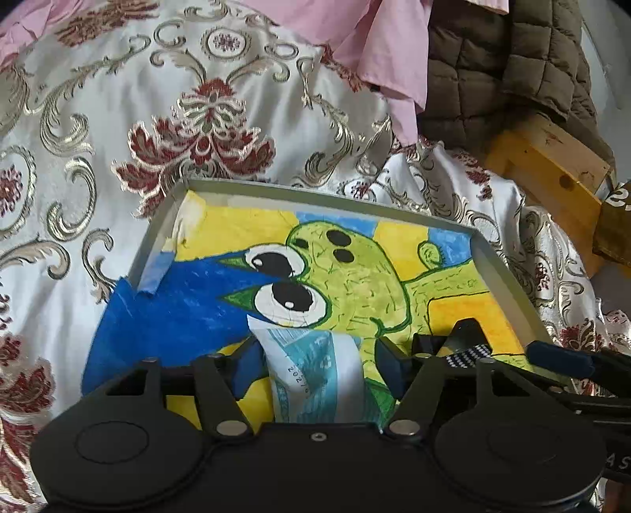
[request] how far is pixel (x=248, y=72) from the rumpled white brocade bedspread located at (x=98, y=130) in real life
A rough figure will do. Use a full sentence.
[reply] The Euclidean distance from the rumpled white brocade bedspread located at (x=98, y=130) to pixel (x=248, y=72) measures 174 mm.
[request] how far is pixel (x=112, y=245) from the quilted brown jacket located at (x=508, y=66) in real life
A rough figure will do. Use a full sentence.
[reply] The Euclidean distance from the quilted brown jacket located at (x=508, y=66) to pixel (x=112, y=245) measures 638 mm.
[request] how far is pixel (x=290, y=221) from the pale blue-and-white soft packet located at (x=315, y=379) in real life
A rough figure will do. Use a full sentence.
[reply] The Euclidean distance from the pale blue-and-white soft packet located at (x=315, y=379) to pixel (x=290, y=221) measures 193 mm.
